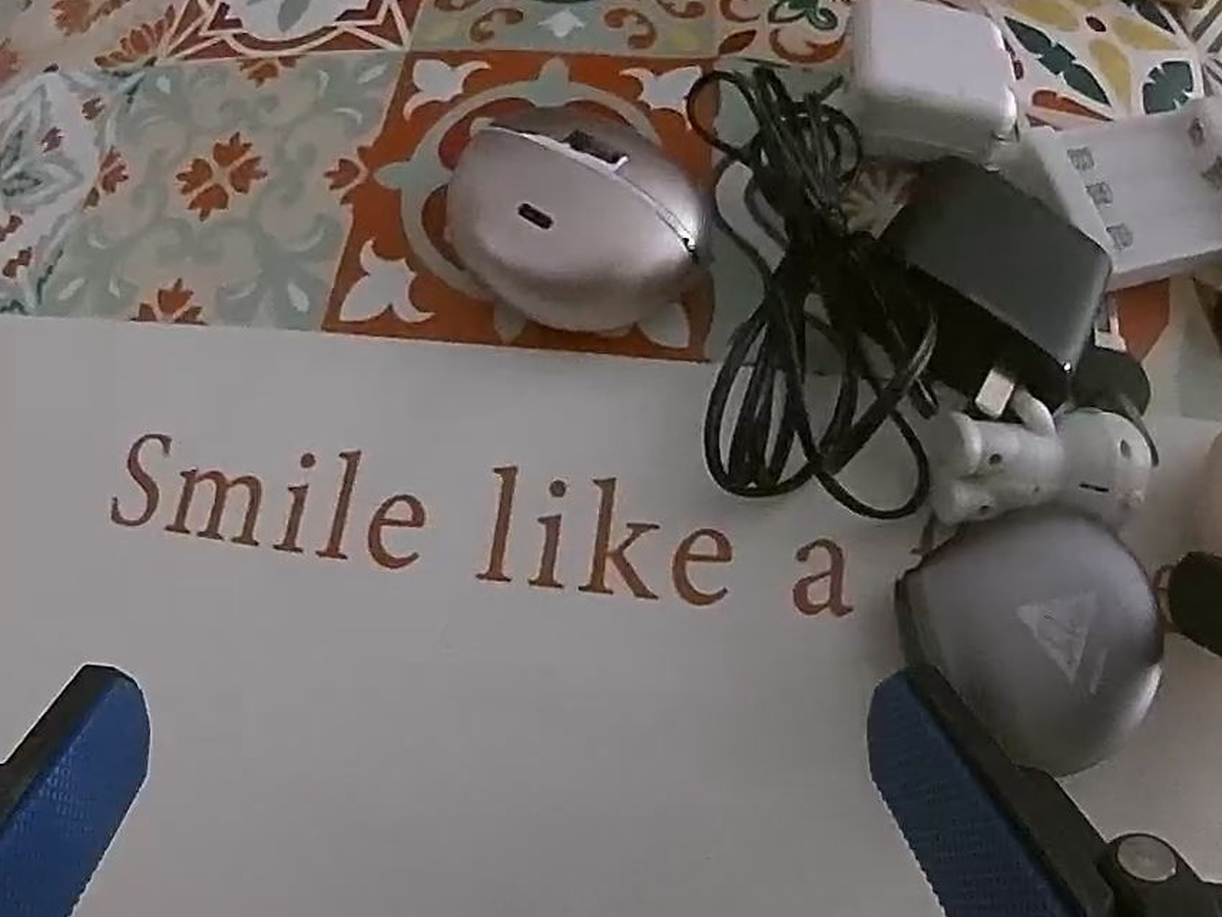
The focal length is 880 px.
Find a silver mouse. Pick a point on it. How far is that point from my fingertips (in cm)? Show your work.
Where the fingertips would meet: pixel (505, 655), depth ≈ 13.1 cm
Silver mouse: pixel (569, 211), depth ≈ 18.6 cm
Ahead = object depth − fingertip depth = 18.6 − 13.1 = 5.5 cm
Right of the fingertips ≈ 1.4 cm
Down from the fingertips ≈ -8.1 cm
Total distance = √(ahead² + right² + down²) = √(5.5² + 1.4² + (-8.1)²) = 9.9 cm
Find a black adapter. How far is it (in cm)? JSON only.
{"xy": [1014, 282], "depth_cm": 16.7}
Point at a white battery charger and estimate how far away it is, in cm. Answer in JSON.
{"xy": [927, 88], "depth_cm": 19.0}
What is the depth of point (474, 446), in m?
0.198
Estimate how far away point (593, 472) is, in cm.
19.2
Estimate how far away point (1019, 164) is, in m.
0.203
